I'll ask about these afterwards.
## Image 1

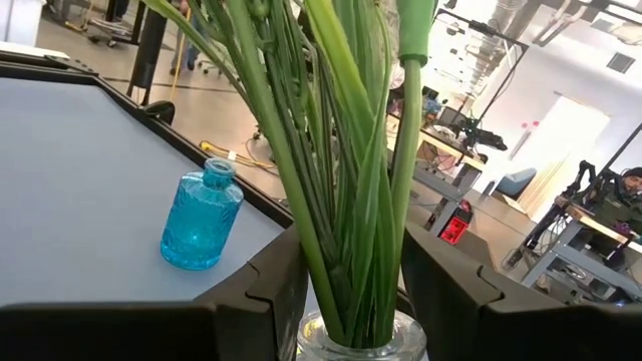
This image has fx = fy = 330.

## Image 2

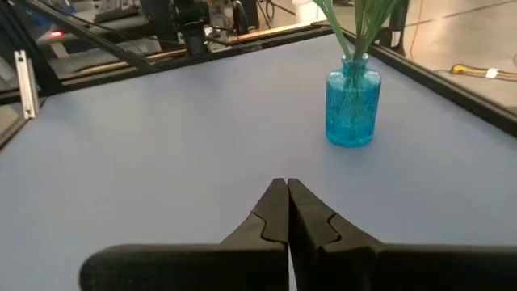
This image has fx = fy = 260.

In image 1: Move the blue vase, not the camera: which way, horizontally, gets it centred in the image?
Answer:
right
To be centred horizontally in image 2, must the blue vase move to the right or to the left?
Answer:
left
